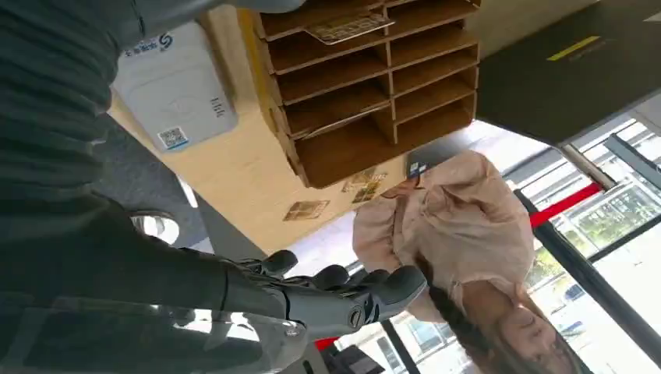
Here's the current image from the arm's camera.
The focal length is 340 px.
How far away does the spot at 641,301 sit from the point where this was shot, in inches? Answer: 116.5
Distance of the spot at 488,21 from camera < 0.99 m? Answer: yes
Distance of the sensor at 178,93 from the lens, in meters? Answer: 0.294
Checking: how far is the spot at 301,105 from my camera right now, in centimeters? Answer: 30.0
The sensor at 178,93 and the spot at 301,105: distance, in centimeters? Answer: 10.8
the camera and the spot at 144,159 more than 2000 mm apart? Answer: no
